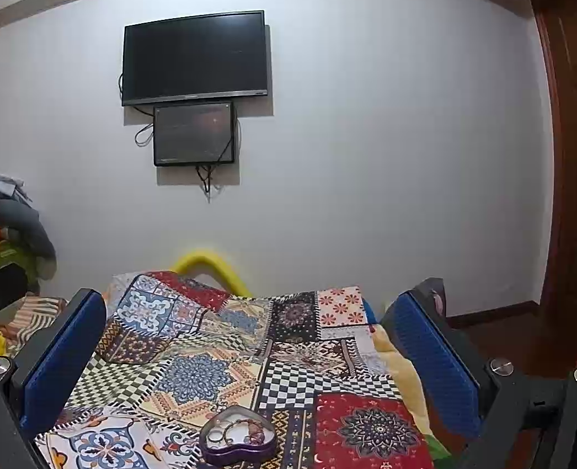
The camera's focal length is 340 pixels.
Tell me the distance from the camera to point (x=179, y=302). Reply in plain English.
Answer: The depth is 86 cm.
What's the camera's distance to point (x=524, y=291)? Reply in plain English.
Answer: Roughly 184 cm.
Is point (x=143, y=97) in excess of 100 cm from the lens? Answer yes or no.
Answer: Yes
Find the depth of point (x=48, y=64). Reply in plain English.
Answer: That's 143 cm.
How far is point (x=363, y=143) from where the picture was taken? Reply in plain English.
Answer: Estimated at 161 cm.
What's the depth of point (x=348, y=390) in this frame? Reply in plain English.
Answer: Roughly 55 cm from the viewpoint.
How far from point (x=179, y=302) is point (x=524, y=291)? Reply in plain English.
Answer: Looks like 211 cm.
i need the depth for point (x=275, y=291)
Reply in plain English.
Answer: Estimated at 173 cm.
